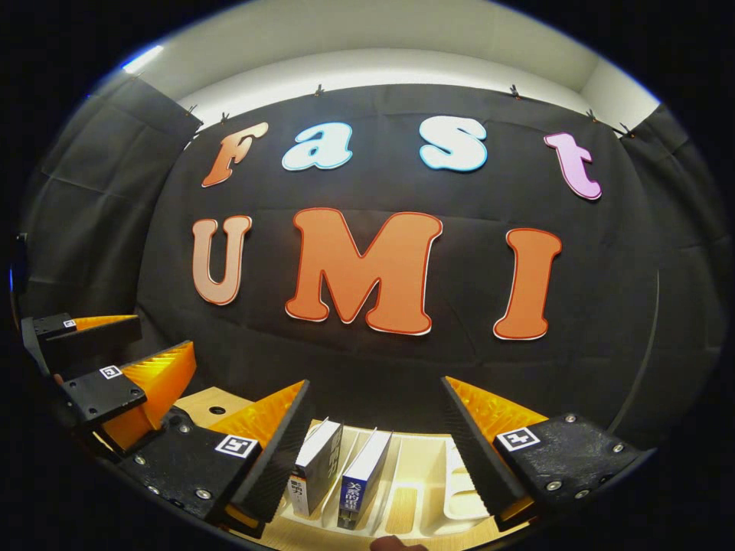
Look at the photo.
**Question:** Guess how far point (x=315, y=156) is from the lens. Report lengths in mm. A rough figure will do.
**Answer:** It's 607 mm away.

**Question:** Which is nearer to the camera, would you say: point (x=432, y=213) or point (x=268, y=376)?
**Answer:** Point (x=432, y=213), it seems.

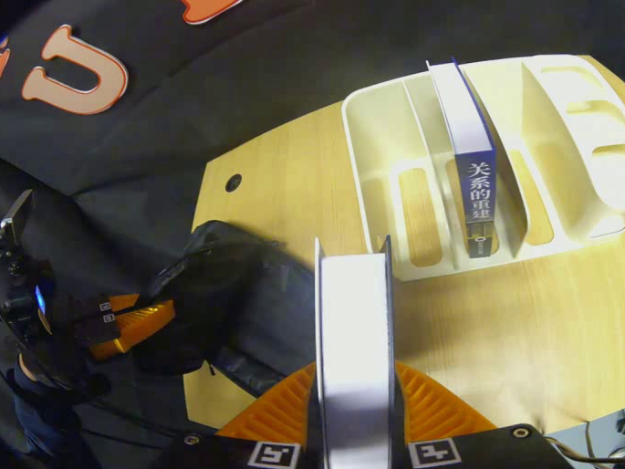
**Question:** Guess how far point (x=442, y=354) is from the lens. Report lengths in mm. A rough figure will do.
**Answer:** It's 327 mm away.

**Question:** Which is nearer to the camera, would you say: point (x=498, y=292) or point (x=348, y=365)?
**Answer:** Point (x=348, y=365), it seems.

